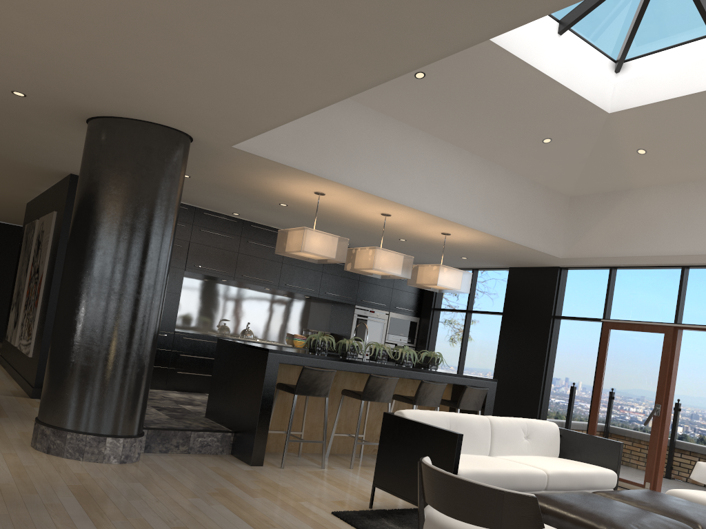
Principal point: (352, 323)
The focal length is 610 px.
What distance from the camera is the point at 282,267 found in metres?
9.04

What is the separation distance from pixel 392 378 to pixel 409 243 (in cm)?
290

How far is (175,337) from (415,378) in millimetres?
3478

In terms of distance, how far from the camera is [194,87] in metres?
3.98

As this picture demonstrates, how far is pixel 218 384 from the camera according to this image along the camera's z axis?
629 centimetres

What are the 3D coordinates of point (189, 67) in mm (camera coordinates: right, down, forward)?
(-988, -1545, 3686)

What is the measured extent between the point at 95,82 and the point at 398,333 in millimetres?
6980

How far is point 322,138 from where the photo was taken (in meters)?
5.71

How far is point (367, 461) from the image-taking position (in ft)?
21.5

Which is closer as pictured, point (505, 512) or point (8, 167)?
point (505, 512)

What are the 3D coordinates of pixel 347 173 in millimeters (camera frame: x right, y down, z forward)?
(-57, -1442, 5892)

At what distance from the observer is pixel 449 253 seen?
8863 millimetres

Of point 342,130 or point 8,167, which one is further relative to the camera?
point 8,167

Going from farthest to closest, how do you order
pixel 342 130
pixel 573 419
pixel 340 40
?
pixel 573 419, pixel 342 130, pixel 340 40

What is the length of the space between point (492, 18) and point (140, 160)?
3.18m

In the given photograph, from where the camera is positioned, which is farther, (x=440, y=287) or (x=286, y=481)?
(x=440, y=287)

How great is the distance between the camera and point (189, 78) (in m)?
3.85

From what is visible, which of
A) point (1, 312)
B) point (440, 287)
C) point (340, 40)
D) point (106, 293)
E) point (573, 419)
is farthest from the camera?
point (1, 312)

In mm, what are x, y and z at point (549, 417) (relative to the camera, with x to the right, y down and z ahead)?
(2709, 1313, 8407)

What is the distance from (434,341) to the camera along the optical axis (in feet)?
34.3

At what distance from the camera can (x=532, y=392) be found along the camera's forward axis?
856 centimetres

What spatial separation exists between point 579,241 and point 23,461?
6534 millimetres

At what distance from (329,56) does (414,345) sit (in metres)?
7.70
